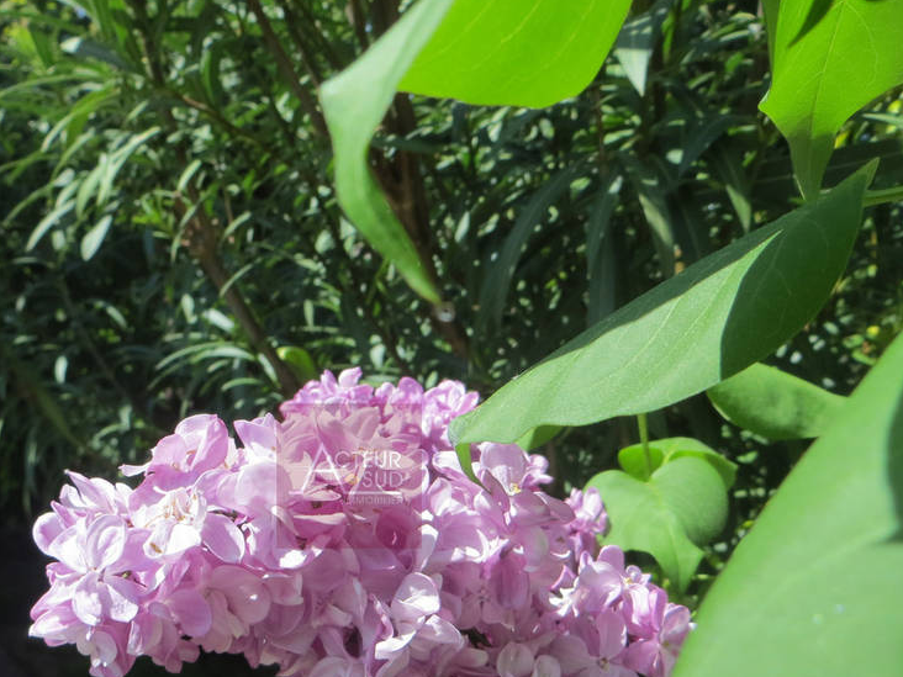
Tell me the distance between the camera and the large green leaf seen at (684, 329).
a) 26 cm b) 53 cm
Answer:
a) 26 cm
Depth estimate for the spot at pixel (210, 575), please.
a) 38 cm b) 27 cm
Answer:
b) 27 cm
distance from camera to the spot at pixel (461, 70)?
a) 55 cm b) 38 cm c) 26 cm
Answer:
c) 26 cm
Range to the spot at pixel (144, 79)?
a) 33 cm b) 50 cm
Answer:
a) 33 cm
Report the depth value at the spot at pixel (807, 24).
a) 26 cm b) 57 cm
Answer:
a) 26 cm
